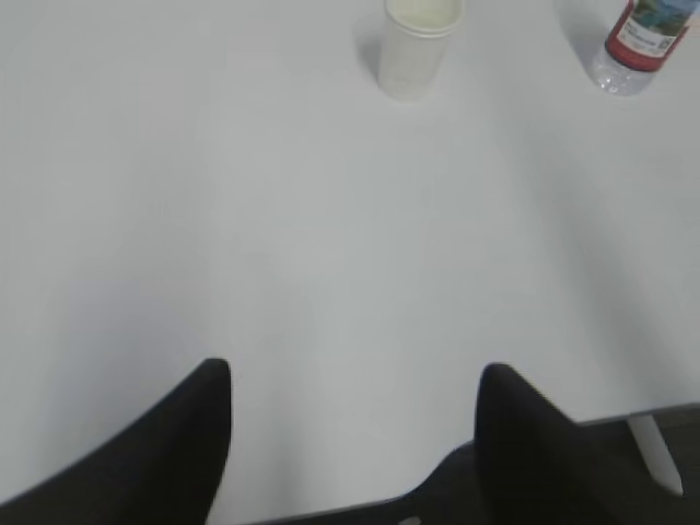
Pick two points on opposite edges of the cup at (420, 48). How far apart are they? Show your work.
True size ~ 6.0 cm
Endpoints: (381, 44), (444, 51)
Apparent size = sqrt((444 - 381)**2 + (51 - 44)**2) = 63 px
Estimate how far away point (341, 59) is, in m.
0.56
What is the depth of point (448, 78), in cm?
56.2
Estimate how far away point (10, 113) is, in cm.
46.7
